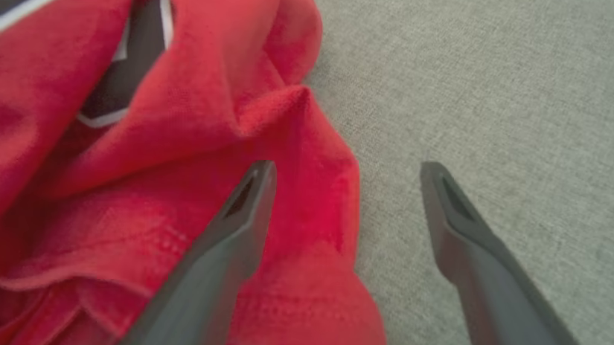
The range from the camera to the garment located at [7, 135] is 0.087 metres.
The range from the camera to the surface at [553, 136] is 0.138 metres.
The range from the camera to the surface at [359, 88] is 0.158 metres.
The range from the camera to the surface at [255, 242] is 0.088 metres.
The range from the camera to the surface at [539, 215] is 0.123 metres.
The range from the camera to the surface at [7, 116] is 0.086 metres.
